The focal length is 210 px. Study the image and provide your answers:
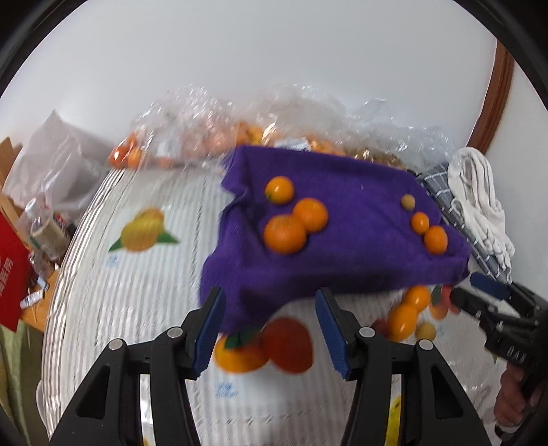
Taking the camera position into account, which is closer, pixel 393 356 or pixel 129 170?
pixel 393 356

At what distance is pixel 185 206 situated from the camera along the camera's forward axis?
240 mm

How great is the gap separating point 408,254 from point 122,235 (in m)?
0.36

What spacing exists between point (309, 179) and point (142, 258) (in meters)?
0.25

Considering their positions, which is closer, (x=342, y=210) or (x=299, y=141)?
(x=342, y=210)

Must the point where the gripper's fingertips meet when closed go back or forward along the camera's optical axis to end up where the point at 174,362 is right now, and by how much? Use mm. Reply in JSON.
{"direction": "back", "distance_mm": 72}

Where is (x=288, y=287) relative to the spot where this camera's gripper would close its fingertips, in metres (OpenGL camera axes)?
(0.014, -0.004, -0.031)

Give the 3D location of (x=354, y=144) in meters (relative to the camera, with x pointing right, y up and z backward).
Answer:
(0.157, 0.176, -0.347)

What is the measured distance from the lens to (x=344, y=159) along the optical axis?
0.31 meters

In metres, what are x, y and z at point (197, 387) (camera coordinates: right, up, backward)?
(-0.057, -0.115, -0.125)

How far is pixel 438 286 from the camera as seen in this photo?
216 millimetres

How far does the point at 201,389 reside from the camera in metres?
0.12

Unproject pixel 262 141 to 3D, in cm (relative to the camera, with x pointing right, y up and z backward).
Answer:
(-1.3, 15.0, -30.1)

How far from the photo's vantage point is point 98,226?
200mm

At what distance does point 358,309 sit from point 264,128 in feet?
0.94

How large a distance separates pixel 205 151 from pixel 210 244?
0.483 feet

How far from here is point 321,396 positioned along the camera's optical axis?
0.435 ft

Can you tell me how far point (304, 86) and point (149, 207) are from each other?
34.6cm

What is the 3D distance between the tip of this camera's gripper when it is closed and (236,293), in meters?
0.03

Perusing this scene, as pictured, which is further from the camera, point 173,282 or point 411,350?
point 173,282

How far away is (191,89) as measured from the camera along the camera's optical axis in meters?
0.25

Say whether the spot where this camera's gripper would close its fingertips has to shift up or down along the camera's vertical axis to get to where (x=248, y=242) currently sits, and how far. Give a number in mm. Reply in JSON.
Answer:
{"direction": "up", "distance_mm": 31}

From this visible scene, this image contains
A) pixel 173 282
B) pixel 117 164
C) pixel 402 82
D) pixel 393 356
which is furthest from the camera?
pixel 402 82

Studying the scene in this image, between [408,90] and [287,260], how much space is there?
48.5 centimetres

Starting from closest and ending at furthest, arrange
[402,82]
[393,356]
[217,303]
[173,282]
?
[393,356] < [217,303] < [173,282] < [402,82]

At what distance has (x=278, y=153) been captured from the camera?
0.29 meters

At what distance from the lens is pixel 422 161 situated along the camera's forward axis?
1.215 feet
